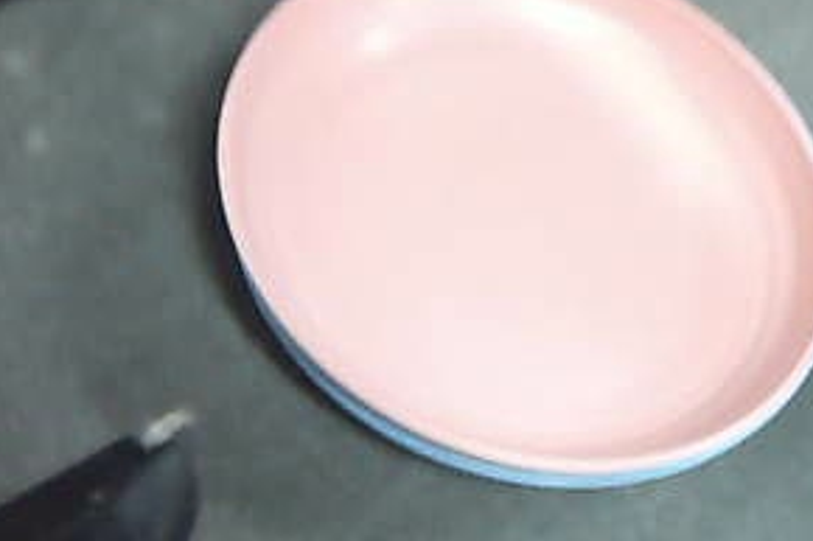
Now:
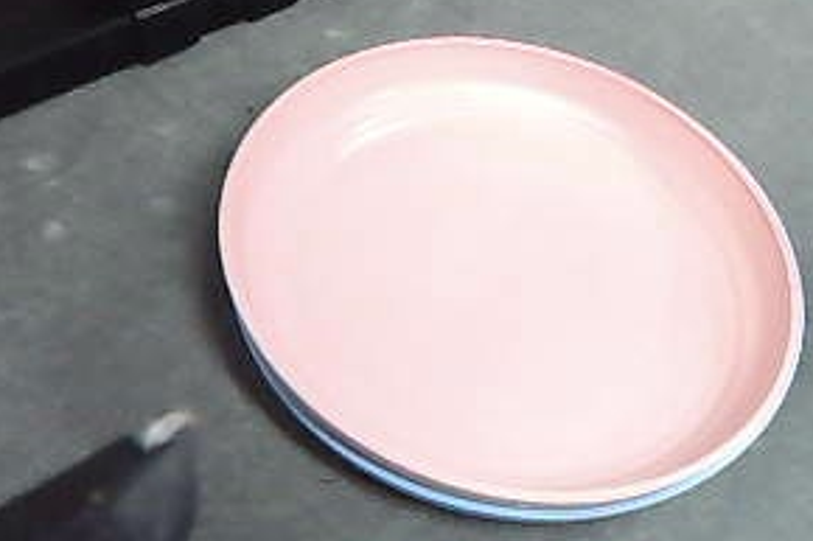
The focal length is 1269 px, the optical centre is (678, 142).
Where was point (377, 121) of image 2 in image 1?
[389, 31]
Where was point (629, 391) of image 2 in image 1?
[654, 340]
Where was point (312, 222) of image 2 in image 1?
[319, 144]
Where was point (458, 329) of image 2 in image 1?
[474, 267]
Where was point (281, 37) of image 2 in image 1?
out of view
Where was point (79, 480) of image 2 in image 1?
on the gripper
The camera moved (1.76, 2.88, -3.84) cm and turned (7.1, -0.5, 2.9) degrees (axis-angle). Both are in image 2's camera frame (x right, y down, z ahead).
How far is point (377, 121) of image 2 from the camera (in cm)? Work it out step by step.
In image 1: (389, 31)
Lens distortion: small
Corrected for the turn = (389, 31) rotated by (-7.1, 0.5, -2.9) degrees = (400, 203)
Shift in y = 203 - 121 = 82 px
Pixels from centre = 203 - 142 = 61 px
Depth = (focal length · move down - pixels from centre · move ahead) / shift = (1269 · 2.88 - 61 · (-3.84)) / 82 = (3654.72 - (-234.24)) / 82 = 3888.96 / 82 = 47.4 cm
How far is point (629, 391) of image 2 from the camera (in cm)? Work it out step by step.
In image 1: (654, 340)
Lens distortion: small
Corrected for the turn = (654, 340) rotated by (-7.1, 0.5, -2.9) degrees = (679, 506)
Shift in y = 506 - 391 = 115 px
Pixels from centre = 506 - 142 = 364 px
Depth = (focal length · move down - pixels from centre · move ahead) / shift = (1269 · 2.88 - 364 · (-3.84)) / 115 = (3654.72 - (-1397.76)) / 115 = 5052.48 / 115 = 43.9 cm
